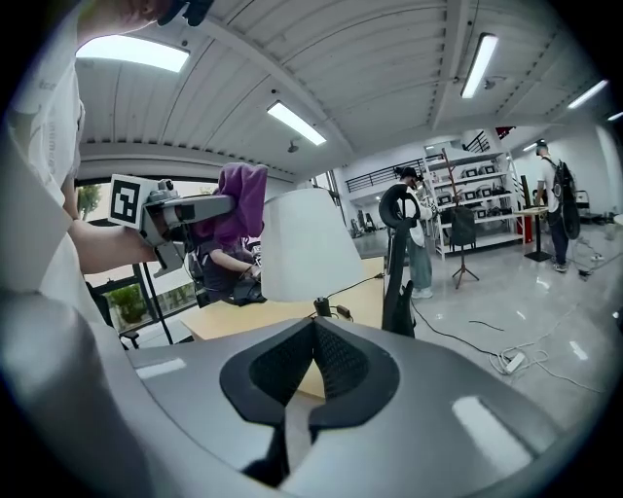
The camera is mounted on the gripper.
> Work out how far the spot at pixel (360, 115) is from the spot at pixel (380, 119). Answer in cm.
48
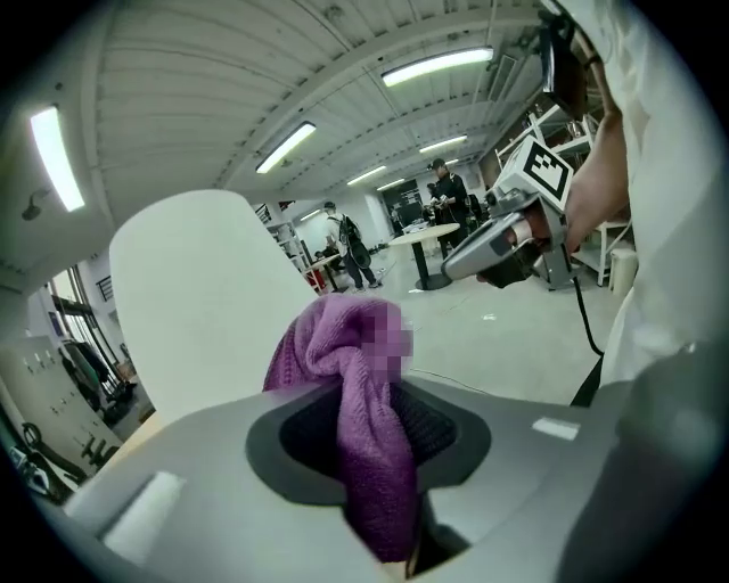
> Work out how far the spot at pixel (465, 383) is from the spot at pixel (295, 177). Answer in cm.
496
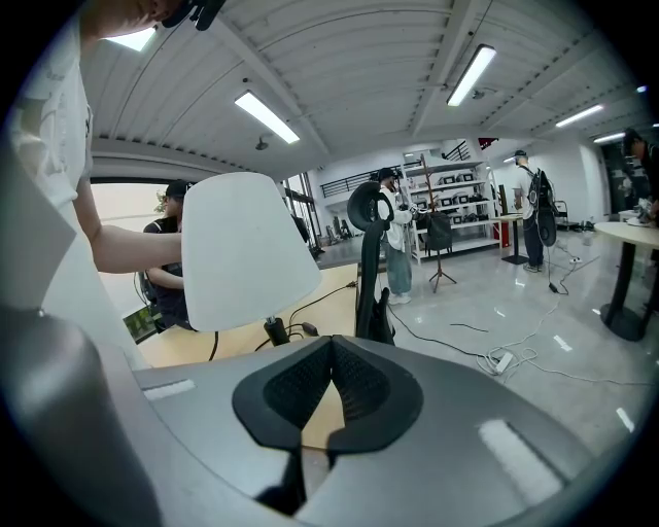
> Work out how far the spot at pixel (439, 238) is from the spot at pixel (399, 121). Answer in cm.
266
